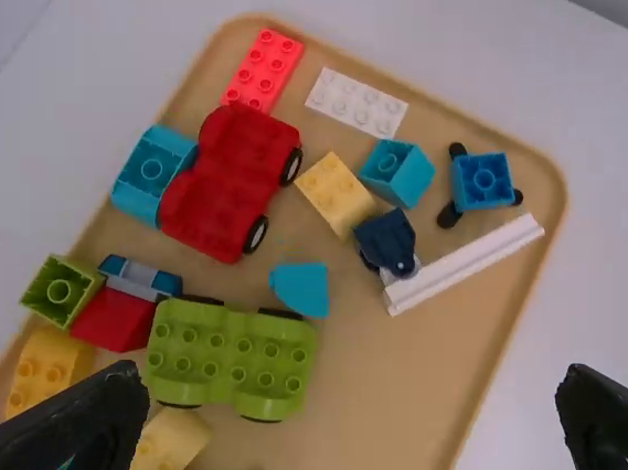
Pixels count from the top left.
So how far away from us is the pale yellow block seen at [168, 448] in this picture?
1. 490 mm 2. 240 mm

2

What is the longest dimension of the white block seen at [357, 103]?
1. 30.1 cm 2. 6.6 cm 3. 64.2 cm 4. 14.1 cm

2

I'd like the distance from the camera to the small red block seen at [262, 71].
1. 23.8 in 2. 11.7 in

2

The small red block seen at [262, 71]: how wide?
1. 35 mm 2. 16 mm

1

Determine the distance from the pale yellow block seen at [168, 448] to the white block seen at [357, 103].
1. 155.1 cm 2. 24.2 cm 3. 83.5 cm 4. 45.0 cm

2

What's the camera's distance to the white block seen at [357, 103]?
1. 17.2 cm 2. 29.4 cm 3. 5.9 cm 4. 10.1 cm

2

